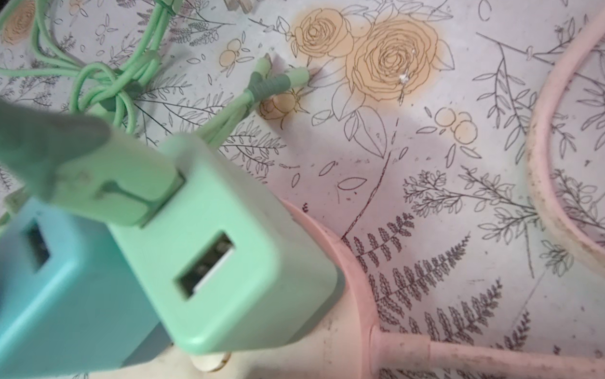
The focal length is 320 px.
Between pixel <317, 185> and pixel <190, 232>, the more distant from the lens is pixel <317, 185>.
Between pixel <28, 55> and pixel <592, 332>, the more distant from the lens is pixel <28, 55>.
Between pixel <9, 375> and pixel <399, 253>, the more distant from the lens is pixel <399, 253>.
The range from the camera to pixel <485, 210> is 11.2cm.
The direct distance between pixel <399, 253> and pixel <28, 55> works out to 28.5cm.
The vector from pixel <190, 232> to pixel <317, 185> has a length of 7.7cm.
